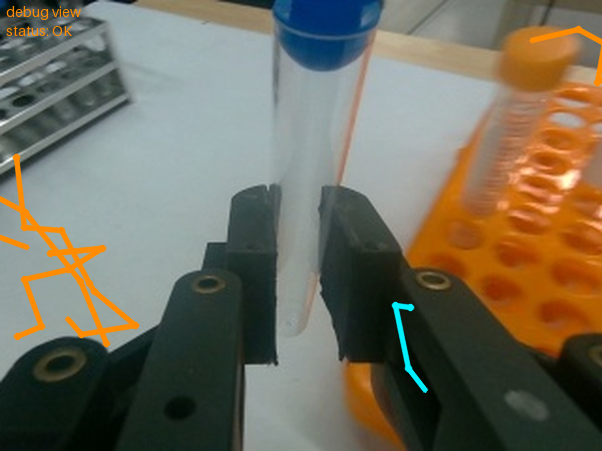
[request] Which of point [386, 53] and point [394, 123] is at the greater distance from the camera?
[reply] point [386, 53]
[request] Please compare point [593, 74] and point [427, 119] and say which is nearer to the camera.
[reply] point [427, 119]
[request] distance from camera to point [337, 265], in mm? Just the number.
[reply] 85
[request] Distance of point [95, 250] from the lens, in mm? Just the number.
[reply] 251
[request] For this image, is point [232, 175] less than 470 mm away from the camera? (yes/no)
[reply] Yes
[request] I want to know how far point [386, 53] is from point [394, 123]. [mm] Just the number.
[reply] 159
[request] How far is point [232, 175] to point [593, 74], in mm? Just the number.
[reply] 354
